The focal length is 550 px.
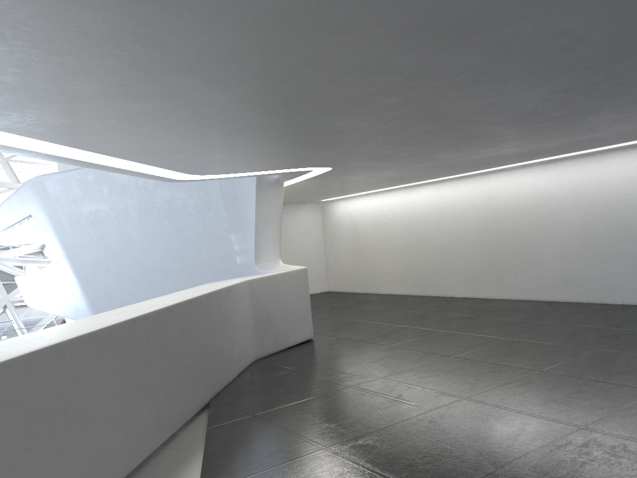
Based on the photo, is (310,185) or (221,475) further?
(310,185)

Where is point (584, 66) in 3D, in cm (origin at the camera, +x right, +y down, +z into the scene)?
(281, -182, 583)

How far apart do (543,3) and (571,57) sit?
1.74 meters

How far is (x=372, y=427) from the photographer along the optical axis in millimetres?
6823

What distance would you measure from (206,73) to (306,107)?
1.83 meters

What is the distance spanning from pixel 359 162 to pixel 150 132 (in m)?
5.91

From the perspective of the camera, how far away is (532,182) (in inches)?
611

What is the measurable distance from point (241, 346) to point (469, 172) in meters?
9.09

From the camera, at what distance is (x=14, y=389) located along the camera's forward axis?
4538 mm

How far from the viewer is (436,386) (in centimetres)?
829

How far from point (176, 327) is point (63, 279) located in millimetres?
17433

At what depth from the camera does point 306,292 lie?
510 inches

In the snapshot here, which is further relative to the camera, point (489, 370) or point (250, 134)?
point (489, 370)

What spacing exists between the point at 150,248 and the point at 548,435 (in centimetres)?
1515

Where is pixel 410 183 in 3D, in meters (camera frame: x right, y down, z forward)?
(3.06, -1.82, 18.28)

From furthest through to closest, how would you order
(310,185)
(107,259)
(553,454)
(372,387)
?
(107,259) → (310,185) → (372,387) → (553,454)

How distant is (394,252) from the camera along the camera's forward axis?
2025 cm

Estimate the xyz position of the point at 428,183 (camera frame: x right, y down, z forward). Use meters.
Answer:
(3.71, -1.86, 18.64)

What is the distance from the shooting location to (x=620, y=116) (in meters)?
8.90

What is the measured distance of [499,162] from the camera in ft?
46.5

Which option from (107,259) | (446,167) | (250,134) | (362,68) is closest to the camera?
(362,68)

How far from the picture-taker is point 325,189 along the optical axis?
57.6 feet
